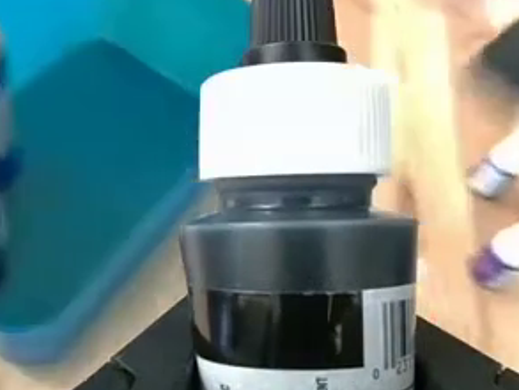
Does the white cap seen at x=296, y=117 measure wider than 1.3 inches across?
no
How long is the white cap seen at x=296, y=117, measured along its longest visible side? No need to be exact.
1 inch
